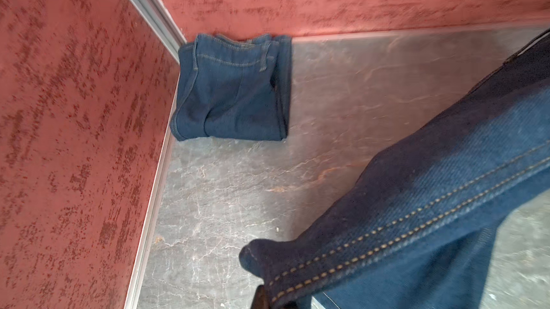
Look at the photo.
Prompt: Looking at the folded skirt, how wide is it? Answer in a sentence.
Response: My estimate is 227 millimetres.

